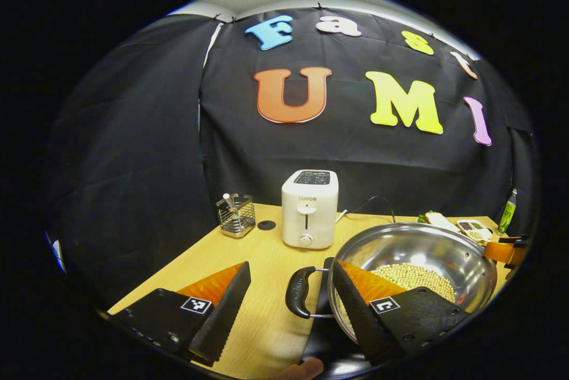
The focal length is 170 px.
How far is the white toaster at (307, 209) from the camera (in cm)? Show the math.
Real size ≈ 11.7 cm
Endpoints: (282, 209), (336, 209)
Apparent size = 336 − 282 = 54 px
Distance from the camera = focal length × real size / apparent size = 170 × 11.7 / 54 = 36.8 cm
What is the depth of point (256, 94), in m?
0.575
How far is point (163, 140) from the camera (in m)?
0.476
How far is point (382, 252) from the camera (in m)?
0.260
